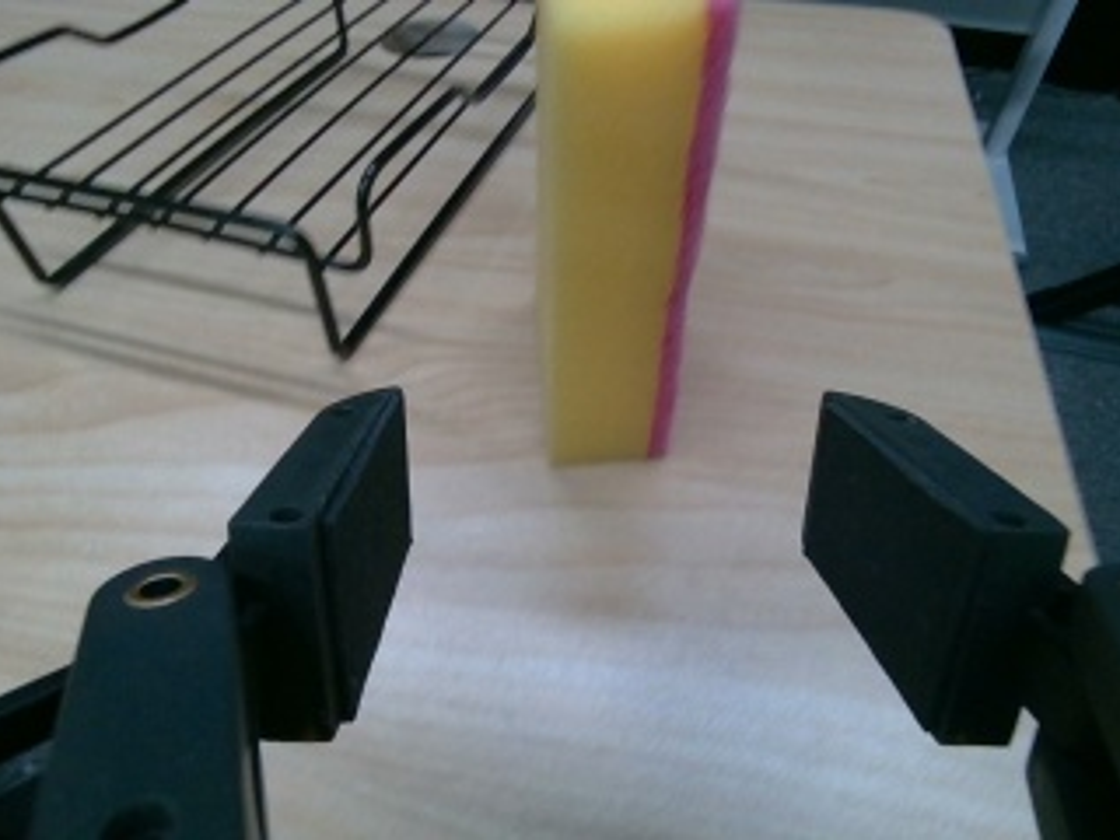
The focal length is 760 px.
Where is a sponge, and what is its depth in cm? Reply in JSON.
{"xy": [628, 229], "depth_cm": 14.3}
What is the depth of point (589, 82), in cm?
12.3
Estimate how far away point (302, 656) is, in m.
0.069
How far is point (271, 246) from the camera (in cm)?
19.6
